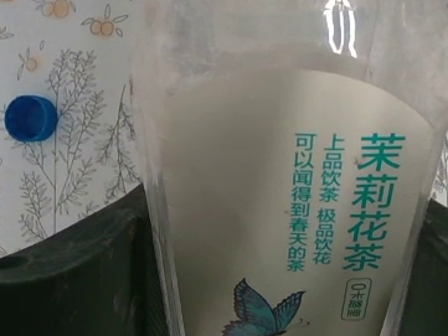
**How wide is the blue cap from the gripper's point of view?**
The width of the blue cap is 0.033 m.

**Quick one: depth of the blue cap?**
The camera sees the blue cap at a depth of 0.318 m.

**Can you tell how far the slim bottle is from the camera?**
The distance between the lens and the slim bottle is 0.069 m.

